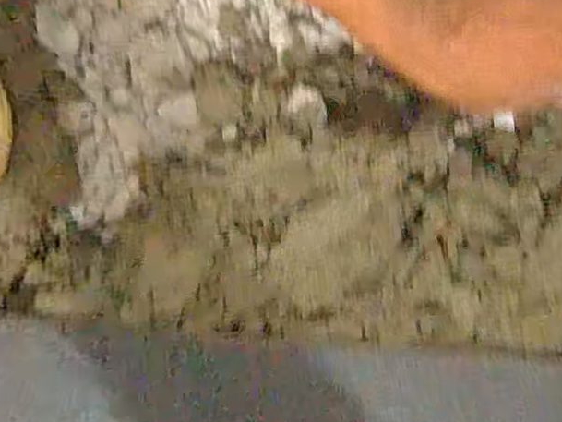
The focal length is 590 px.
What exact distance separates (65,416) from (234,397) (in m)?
0.10

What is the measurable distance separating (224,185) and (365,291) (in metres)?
0.11

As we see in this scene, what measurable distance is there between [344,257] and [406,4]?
162mm

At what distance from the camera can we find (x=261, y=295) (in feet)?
1.24

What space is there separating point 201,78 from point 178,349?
175 mm

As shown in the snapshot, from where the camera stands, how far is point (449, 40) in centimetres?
28.5

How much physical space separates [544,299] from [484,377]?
0.06 metres

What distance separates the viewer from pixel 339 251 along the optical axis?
372mm

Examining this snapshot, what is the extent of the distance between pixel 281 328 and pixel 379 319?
6.0 centimetres

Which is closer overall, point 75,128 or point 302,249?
point 302,249

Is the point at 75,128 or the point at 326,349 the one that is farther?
the point at 75,128

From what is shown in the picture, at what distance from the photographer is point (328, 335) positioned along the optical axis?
14.75 inches

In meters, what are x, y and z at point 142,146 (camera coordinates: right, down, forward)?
(-0.092, -0.045, 0.421)

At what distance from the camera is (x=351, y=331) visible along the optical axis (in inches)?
14.70

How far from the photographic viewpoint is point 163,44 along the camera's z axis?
0.41m

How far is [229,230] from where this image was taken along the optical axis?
0.38m

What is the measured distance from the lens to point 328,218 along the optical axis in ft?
1.22

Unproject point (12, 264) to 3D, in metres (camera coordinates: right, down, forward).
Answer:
(-0.168, 0.031, 0.416)

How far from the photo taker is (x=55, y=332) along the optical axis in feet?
1.29

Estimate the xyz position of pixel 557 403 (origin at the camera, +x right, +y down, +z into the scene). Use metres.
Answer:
(0.168, 0.117, 0.353)
